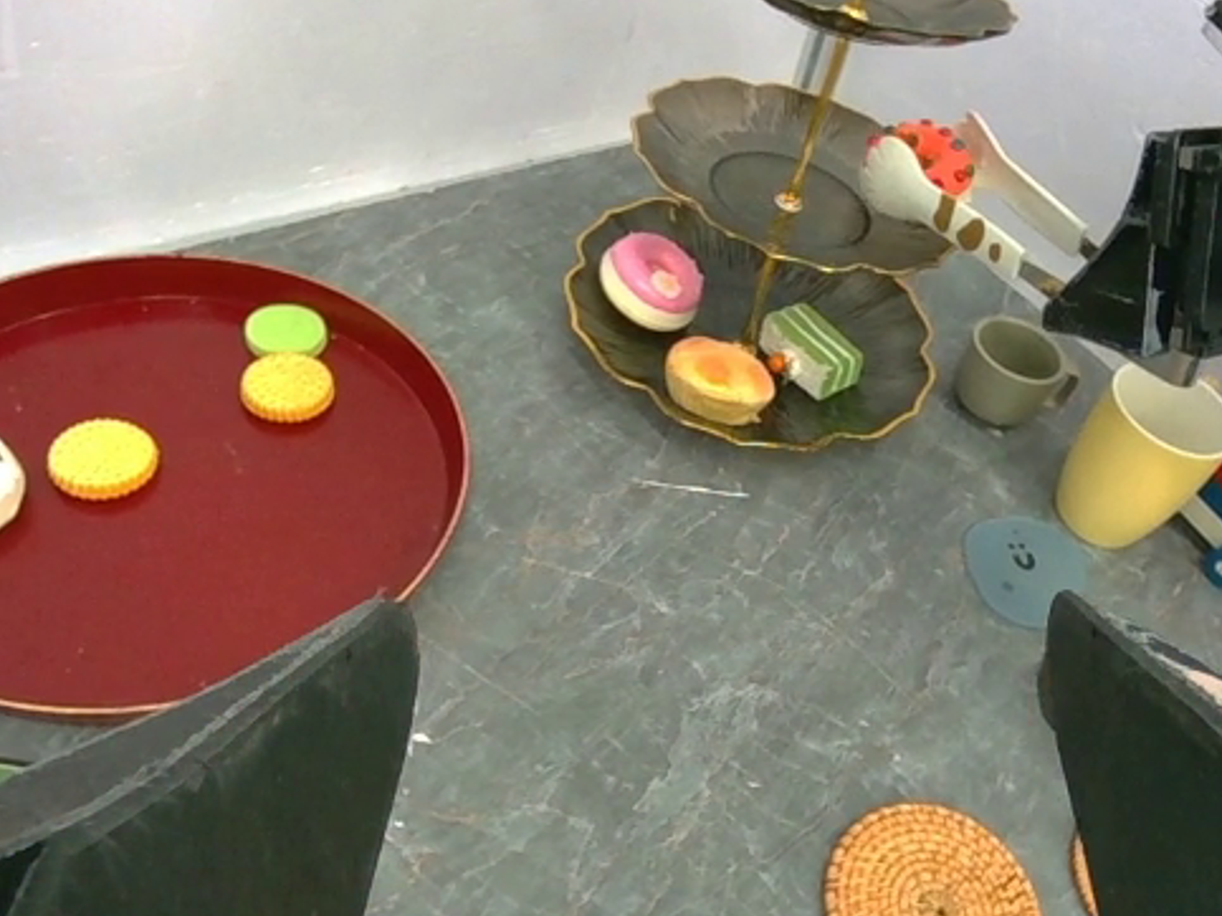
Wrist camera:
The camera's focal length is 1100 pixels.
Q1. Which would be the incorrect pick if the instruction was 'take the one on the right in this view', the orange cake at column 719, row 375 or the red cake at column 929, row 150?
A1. the orange cake

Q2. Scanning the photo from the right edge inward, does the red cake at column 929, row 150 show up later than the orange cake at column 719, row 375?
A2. no

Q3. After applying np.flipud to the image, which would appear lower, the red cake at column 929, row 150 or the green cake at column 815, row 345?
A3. the red cake

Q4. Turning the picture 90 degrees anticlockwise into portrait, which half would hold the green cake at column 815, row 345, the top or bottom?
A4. top

